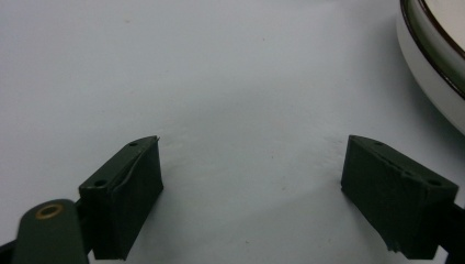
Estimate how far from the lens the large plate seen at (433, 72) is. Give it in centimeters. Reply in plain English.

The z-distance from the camera to the large plate seen at (433, 72) is 8.9 cm.

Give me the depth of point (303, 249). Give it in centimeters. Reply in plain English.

The range from the camera to point (303, 249) is 8.9 cm.

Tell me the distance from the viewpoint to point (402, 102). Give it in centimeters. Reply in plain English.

The depth of point (402, 102) is 12.3 cm.

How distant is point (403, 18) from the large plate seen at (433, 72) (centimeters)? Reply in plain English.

The large plate seen at (433, 72) and point (403, 18) are 3.0 cm apart.

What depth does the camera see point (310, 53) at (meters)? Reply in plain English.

Point (310, 53) lies at roughly 0.142 m from the camera.

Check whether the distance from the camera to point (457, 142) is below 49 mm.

no

